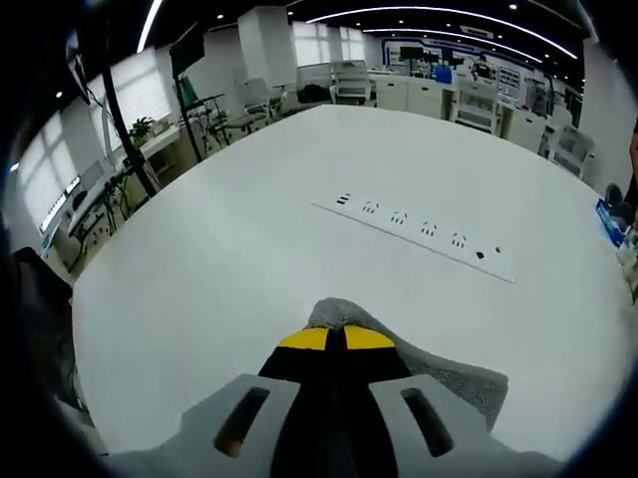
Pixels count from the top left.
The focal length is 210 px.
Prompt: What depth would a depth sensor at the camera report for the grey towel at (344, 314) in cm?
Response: 12.1 cm or so.

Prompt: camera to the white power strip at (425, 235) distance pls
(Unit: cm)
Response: The white power strip at (425, 235) sits about 23.8 cm away.

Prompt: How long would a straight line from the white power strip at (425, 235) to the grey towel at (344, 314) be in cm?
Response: It's about 16.5 cm.

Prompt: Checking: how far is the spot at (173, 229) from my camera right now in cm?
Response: Looks like 30.4 cm.

